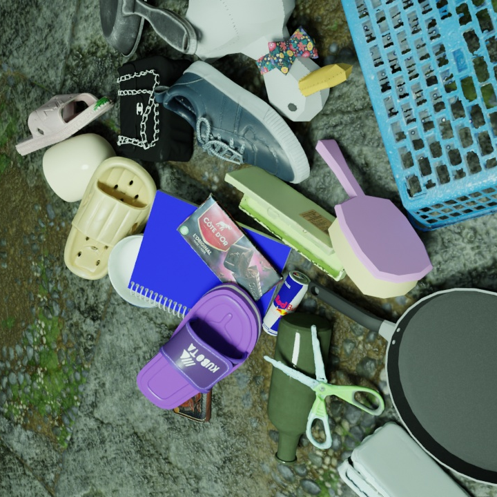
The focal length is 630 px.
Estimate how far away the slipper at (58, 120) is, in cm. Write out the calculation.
Opposite edges: (21, 155), (105, 97)
Real size across the view ≈ 17.3 cm
Size in pixels = √((105 − 21)² + (155 − 97)²) = 102 px
Depth = focal length × real size ÷ size in pixels = 630 × 17.3 ÷ 102 = 106.9 cm
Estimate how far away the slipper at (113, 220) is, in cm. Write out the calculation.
Opposite edges: (135, 162), (83, 278)
Real size across the view ≈ 20.6 cm
Size in pixels = √((135 − 83)² + (278 − 162)²) = 127 px
Depth = focal length × real size ÷ size in pixels = 630 × 20.6 ÷ 127 = 102.2 cm
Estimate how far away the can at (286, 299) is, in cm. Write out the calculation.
Opposite edges: (304, 273), (264, 330)
Real size across the view ≈ 9.6 cm
Size in pixels = √((304 − 264)² + (330 − 273)²) = 70 px
Depth = focal length × real size ÷ size in pixels = 630 × 9.6 ÷ 70 = 86.4 cm
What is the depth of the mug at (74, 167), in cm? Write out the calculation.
Opposite edges: (101, 135), (56, 194)
Real size across the view ≈ 12.2 cm
Size in pixels = √((101 − 56)² + (194 − 135)²) = 74 px
Depth = focal length × real size ÷ size in pixels = 630 × 12.2 ÷ 74 = 103.9 cm
